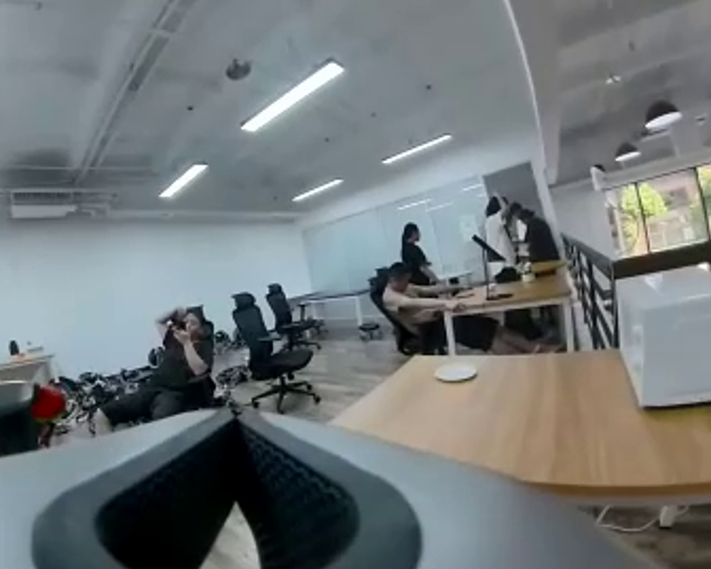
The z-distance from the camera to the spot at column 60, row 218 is 346.6 cm.
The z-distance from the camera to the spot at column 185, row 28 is 208.0 cm.
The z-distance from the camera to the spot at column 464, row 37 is 354.3 cm.
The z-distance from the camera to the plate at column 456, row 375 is 122.8 cm.
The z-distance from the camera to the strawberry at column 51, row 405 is 21.0 cm.
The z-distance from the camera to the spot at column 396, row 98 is 486.0 cm.
